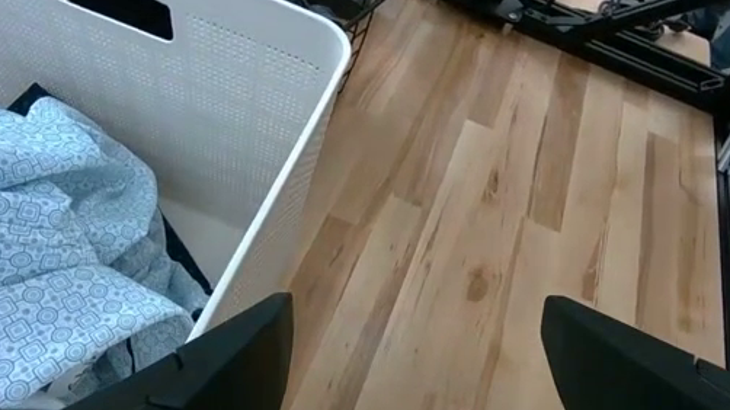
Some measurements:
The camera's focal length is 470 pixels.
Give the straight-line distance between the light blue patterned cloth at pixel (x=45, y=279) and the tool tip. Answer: The gap is 174mm.
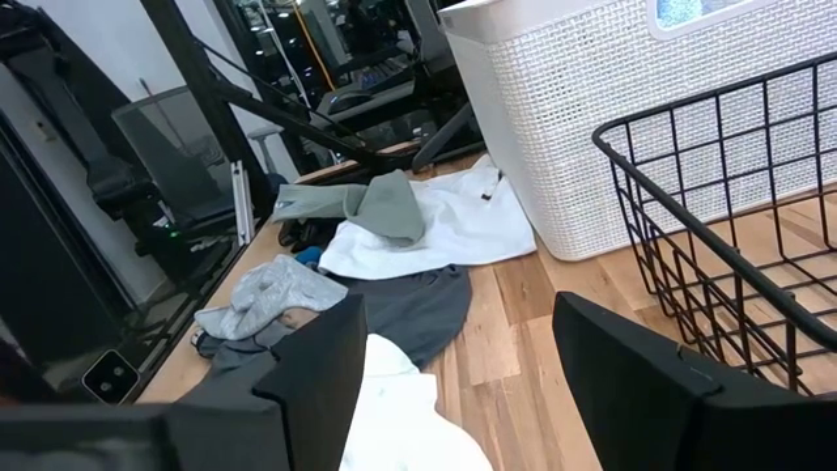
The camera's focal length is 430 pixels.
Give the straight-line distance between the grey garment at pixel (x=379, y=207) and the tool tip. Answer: The gap is 405mm.
